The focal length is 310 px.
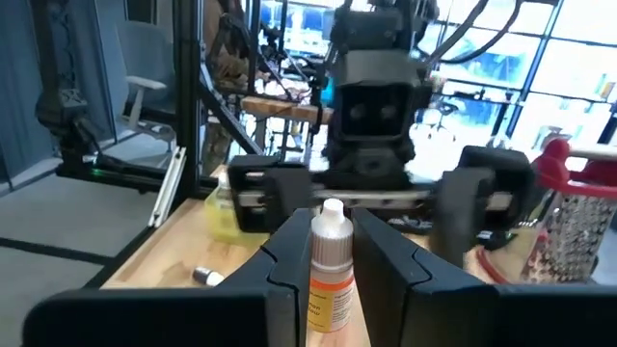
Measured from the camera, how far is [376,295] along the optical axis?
78mm

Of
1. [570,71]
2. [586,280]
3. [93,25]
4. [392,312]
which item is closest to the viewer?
[392,312]

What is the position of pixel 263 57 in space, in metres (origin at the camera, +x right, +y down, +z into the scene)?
(-0.233, -0.620, 1.703)

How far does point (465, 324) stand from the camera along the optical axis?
4.3cm

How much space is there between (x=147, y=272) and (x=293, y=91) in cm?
146.7

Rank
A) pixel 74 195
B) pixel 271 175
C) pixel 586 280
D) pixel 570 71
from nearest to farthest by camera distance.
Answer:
pixel 271 175, pixel 586 280, pixel 74 195, pixel 570 71

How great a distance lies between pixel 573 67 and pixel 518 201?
4654 millimetres

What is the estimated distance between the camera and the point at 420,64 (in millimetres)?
179

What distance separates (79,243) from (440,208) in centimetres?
203.5

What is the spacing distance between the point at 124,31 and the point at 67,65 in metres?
1.818

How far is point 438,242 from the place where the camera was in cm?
15.4

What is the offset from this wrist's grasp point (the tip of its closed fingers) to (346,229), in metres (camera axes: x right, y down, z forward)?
(0.002, 0.000, -0.012)

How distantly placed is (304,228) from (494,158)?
0.140 metres

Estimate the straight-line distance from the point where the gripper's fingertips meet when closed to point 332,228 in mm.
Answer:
14

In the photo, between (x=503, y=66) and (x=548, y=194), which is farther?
(x=503, y=66)

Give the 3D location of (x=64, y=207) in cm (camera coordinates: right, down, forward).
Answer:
(-154.1, 23.2, 197.0)

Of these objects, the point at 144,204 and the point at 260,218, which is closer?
the point at 260,218

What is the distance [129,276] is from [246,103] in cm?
126.7

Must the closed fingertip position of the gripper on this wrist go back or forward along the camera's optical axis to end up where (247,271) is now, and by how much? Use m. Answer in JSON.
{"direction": "back", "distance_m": 0.045}

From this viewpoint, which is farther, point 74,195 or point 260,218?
point 74,195

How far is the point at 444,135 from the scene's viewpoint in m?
4.305

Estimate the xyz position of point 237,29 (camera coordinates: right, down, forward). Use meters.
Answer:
(-0.348, -0.716, 1.576)

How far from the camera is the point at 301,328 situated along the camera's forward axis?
73 mm

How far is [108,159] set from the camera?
66.8 centimetres

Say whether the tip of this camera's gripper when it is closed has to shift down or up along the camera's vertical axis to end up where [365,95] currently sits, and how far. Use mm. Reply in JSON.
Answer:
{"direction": "up", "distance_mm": 62}

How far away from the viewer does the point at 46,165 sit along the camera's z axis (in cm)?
236.0

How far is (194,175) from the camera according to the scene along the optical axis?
61.4 centimetres
